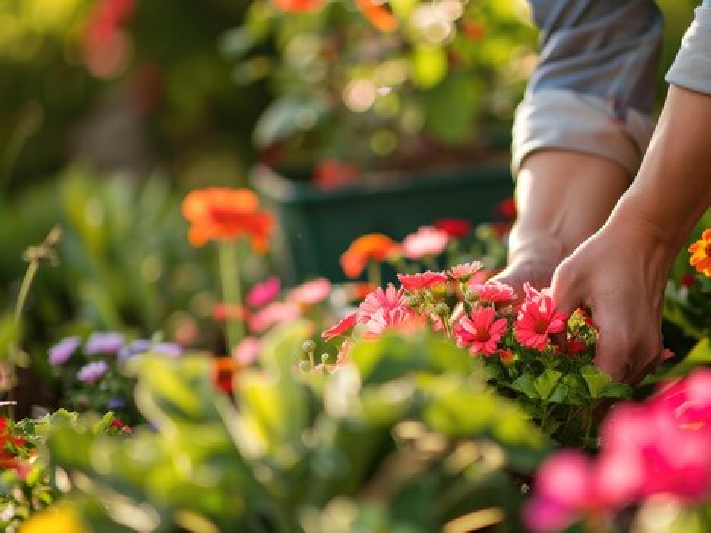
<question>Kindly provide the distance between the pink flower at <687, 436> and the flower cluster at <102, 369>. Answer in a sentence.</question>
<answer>Measured in 3D, the distance from the pink flower at <687, 436> to the flower cluster at <102, 369> is 80 centimeters.</answer>
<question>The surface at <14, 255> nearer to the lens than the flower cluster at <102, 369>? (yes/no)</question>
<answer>No</answer>
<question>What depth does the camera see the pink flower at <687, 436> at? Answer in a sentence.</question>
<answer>From where the picture was taken, the pink flower at <687, 436> is about 106 centimeters away.</answer>
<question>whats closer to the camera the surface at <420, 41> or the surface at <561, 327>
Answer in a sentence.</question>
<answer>Of the two, the surface at <420, 41> and the surface at <561, 327>, the one nearest the camera is the surface at <561, 327>.</answer>
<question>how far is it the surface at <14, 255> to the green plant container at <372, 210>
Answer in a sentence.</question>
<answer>Measured in 3D, the distance from the surface at <14, 255> to the green plant container at <372, 210> is 49 centimeters.</answer>
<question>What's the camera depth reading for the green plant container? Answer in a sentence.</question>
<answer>In camera coordinates, the green plant container has a depth of 242 centimeters.</answer>
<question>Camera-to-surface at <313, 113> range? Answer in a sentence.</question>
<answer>Seen from the camera, the surface at <313, 113> lies at a depth of 263 centimeters.</answer>
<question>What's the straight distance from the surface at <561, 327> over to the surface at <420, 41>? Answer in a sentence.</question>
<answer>The Euclidean distance from the surface at <561, 327> to the surface at <420, 41> measures 121 centimeters.</answer>
